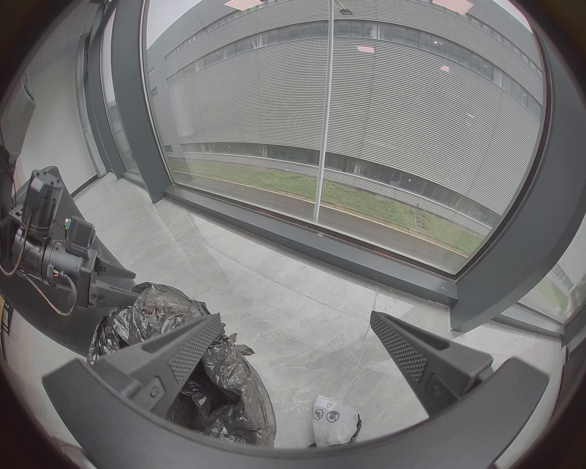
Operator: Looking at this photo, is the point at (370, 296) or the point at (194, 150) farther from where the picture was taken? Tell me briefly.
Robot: The more distant is the point at (194, 150).
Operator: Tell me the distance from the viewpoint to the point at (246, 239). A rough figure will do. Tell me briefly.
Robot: I'd say 527 mm.
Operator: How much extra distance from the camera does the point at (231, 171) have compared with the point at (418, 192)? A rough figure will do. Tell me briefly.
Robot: About 237 mm further away.
